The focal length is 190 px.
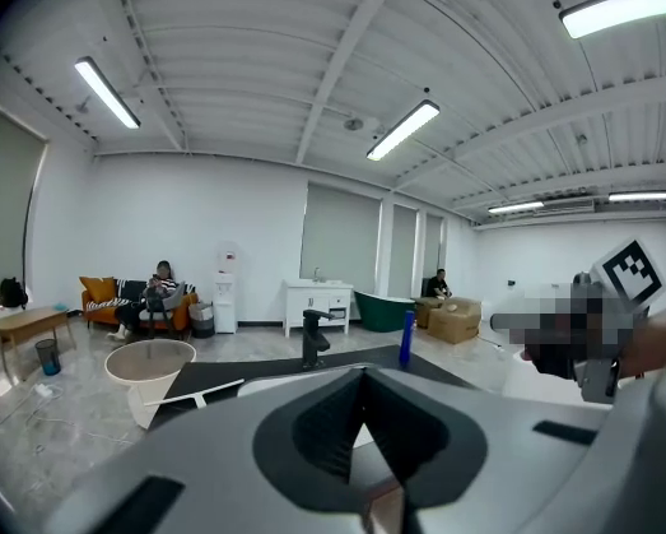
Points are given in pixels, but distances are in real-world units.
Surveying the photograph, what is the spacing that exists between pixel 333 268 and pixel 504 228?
459.8 cm

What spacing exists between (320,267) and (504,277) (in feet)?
15.089

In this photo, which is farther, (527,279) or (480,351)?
(527,279)

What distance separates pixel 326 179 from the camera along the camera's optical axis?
129.35 inches

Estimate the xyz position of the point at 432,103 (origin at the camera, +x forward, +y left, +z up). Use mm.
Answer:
(1244, -800, 1431)

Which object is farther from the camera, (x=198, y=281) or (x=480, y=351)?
(x=198, y=281)

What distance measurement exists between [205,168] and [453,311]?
4617mm

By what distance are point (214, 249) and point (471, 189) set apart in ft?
15.463

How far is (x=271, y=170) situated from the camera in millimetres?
2977

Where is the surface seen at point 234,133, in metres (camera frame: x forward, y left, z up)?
(2.352, 1.437, 1.897)

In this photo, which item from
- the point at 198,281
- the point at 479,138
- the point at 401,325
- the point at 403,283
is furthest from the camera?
the point at 403,283

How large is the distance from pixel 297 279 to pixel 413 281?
2.491 m

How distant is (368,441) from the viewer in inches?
10.60

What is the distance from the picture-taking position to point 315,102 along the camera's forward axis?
1.606 m

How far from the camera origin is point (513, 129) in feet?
4.172

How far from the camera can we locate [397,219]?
12.587 feet

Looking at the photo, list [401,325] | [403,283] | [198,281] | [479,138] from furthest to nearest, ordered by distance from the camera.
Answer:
[403,283] → [401,325] → [198,281] → [479,138]

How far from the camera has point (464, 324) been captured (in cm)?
249.8

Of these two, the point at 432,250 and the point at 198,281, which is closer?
the point at 198,281

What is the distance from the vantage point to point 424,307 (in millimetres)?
3152

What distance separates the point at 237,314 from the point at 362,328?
6.788 ft

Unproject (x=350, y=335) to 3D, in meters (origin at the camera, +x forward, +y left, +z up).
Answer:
(2.849, -0.261, -1.065)

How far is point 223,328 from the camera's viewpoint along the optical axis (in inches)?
99.18
